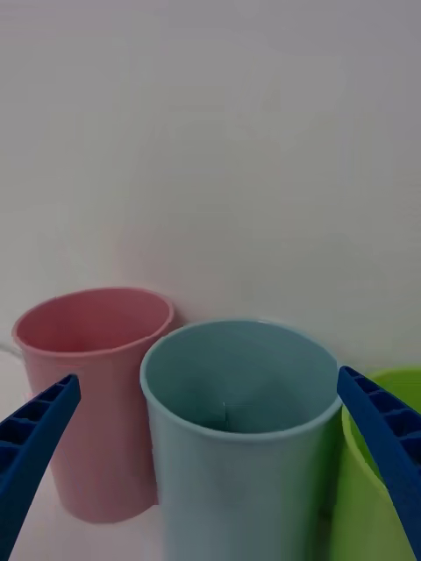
<question>So is the spot at pixel (290,218) further from the camera than 14 cm, would you say? Return a boolean.</question>
<answer>true</answer>
<question>Which lies at the greater depth: the pink bin at (96,420) or the light blue bin at (237,491)?</question>
<answer>pink bin</answer>
<question>camera to the spot at pixel (83,83) distance pls
I need it in cm. Just the number.</question>
<answer>39.5</answer>
<question>From the camera's point of view, is the spot at pixel (323,525) or the spot at pixel (289,506) farther away?</question>
<answer>spot at pixel (323,525)</answer>
<question>I'd like to know how much farther the spot at pixel (293,310) is than the spot at pixel (185,440) from where the camera is. I need it in cm. Just the number.</question>
<answer>11.6</answer>
<question>Estimate how far the pink bin at (96,420) lies from the light blue bin at (237,491) in the physical scene. I need it in cm. Just the number.</question>
<answer>15.9</answer>
<question>At what distance from the camera does the spot at pixel (274,333) appear in cm? Just the number.</question>
<answer>34.6</answer>
